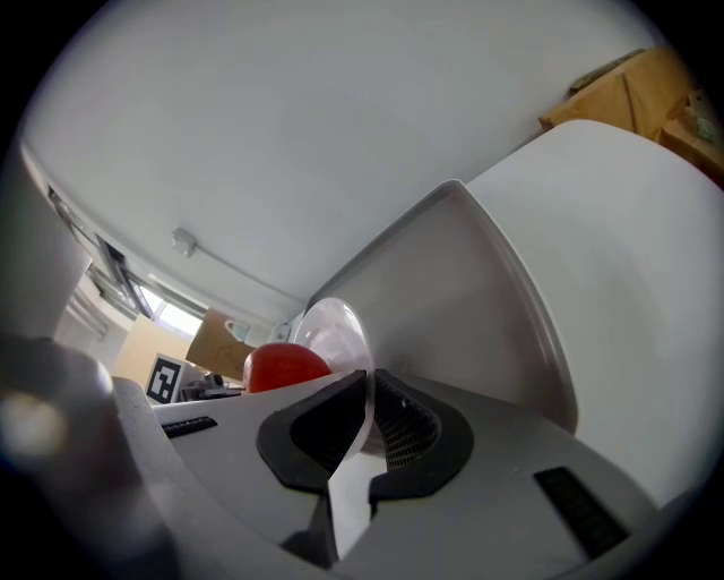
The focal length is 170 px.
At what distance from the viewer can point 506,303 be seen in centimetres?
10.3

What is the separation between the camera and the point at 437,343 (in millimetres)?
135

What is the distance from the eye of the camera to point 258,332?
58.6 centimetres

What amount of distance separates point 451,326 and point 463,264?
0.059 m

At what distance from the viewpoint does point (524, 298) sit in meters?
0.091

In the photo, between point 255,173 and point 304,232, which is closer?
point 255,173

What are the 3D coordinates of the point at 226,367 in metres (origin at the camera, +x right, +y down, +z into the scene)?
(-0.747, 0.415, 0.704)

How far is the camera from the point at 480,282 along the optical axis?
126 mm

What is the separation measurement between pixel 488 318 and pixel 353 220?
38.4 centimetres

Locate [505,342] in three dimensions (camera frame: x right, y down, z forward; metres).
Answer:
(0.091, 0.036, 0.094)

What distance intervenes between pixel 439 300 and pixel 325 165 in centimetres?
35.8

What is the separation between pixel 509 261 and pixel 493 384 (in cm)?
8.7

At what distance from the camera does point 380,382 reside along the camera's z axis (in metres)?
0.095

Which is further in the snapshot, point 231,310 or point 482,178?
point 231,310

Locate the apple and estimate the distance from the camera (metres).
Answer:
(284, 366), 0.117 metres

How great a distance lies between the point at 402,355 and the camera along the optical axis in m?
0.158

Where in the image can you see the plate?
[341,330]

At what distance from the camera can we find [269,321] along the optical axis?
817 millimetres

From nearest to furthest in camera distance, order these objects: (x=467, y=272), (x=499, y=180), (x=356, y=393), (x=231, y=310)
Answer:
(x=356, y=393) → (x=467, y=272) → (x=499, y=180) → (x=231, y=310)
